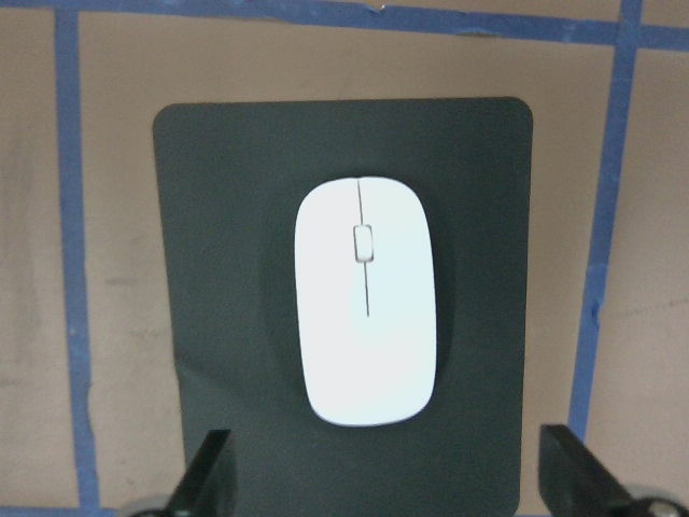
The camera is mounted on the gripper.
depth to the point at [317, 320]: 21 centimeters
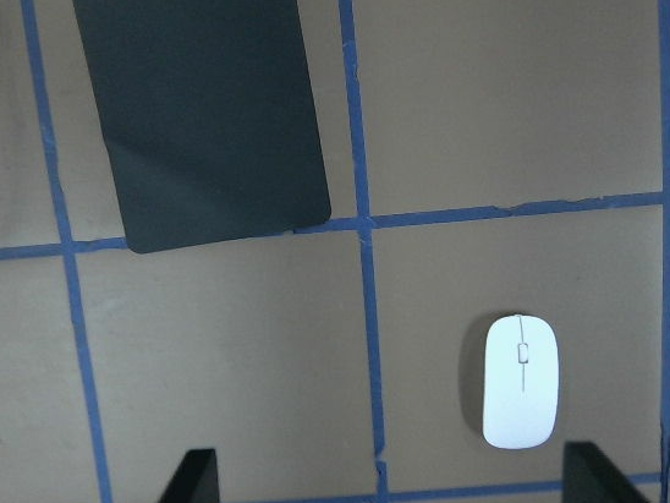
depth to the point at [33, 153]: 45 centimeters
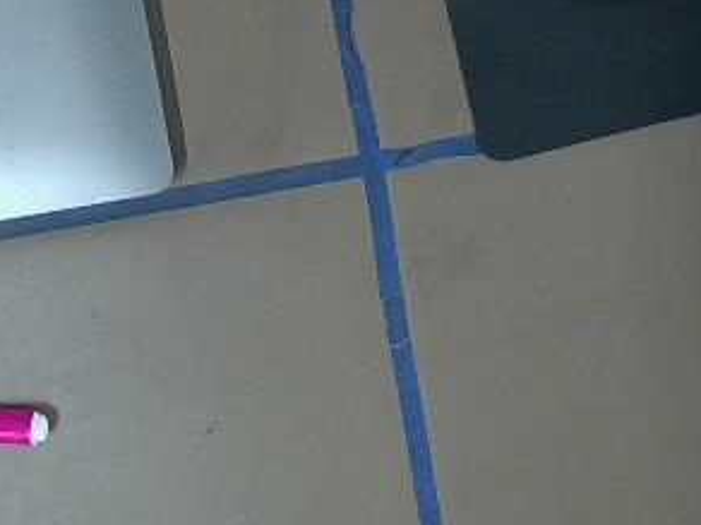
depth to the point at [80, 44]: 48 centimeters
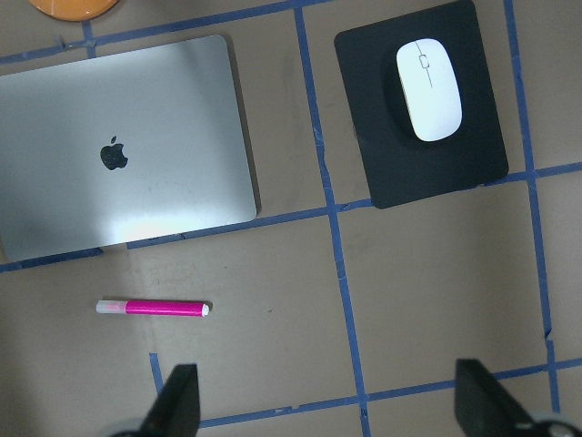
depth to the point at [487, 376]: 13 centimeters
